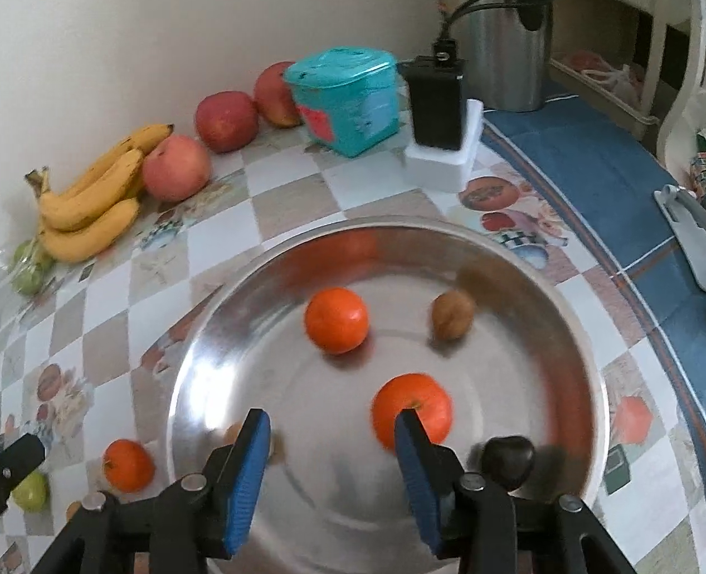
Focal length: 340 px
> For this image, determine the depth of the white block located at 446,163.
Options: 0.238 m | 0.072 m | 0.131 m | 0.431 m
0.238 m
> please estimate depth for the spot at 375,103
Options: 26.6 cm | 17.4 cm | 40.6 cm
26.6 cm
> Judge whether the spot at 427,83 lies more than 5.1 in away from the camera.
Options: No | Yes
Yes
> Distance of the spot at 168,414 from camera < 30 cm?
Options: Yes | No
Yes
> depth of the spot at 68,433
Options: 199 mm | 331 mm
199 mm
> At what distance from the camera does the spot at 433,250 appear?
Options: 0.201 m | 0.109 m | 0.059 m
0.201 m
